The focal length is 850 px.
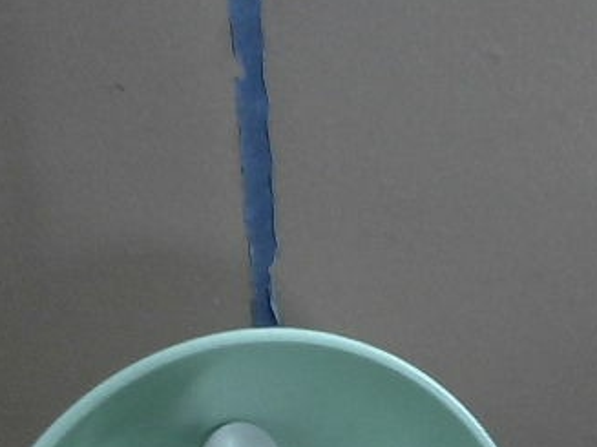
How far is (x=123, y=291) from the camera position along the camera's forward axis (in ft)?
0.770

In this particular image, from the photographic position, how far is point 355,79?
10.15 inches

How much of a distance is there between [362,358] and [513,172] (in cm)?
10.3

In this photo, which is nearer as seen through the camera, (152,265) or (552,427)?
(152,265)

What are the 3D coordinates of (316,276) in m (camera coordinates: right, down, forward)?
(0.005, 0.016, 0.249)

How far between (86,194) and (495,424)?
0.461ft

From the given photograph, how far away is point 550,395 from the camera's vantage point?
10.43 inches

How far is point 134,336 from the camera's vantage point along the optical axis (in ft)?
0.768

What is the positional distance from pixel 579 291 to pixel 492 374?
0.040 m

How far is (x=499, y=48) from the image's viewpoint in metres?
0.271

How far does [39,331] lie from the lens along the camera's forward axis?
22.8cm

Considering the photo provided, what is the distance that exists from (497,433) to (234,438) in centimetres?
8.5

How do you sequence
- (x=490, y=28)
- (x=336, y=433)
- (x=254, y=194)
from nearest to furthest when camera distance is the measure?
(x=336, y=433), (x=254, y=194), (x=490, y=28)

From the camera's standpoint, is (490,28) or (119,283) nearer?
(119,283)

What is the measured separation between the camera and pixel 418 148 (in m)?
0.261

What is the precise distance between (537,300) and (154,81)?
13.4cm

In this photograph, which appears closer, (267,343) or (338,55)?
(267,343)

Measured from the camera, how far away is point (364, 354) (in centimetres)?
19.2

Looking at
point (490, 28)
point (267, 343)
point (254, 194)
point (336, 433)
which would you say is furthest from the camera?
point (490, 28)

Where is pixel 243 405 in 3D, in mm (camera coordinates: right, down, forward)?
(-14, 48, 220)

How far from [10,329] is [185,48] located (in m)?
0.092

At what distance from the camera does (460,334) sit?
0.259 meters

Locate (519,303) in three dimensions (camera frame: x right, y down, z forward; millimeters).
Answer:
(69, 25, 265)
